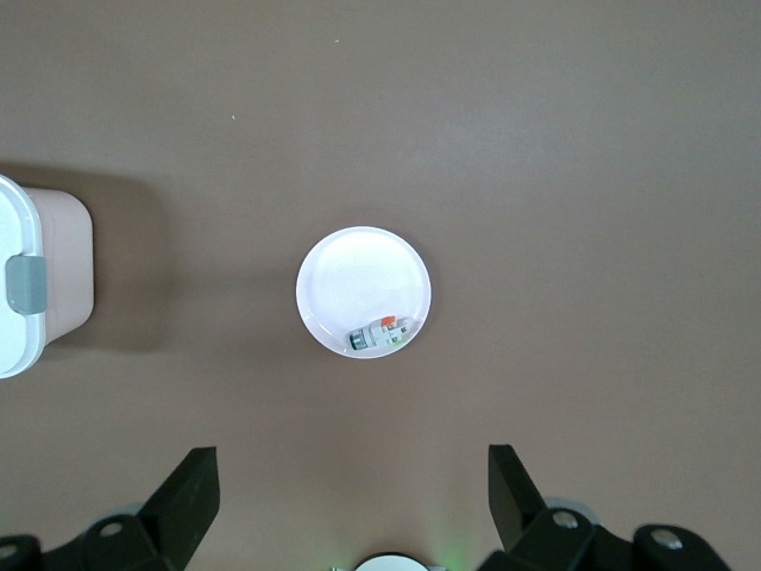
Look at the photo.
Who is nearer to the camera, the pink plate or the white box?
The white box
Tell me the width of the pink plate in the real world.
Roughly 0.185 m
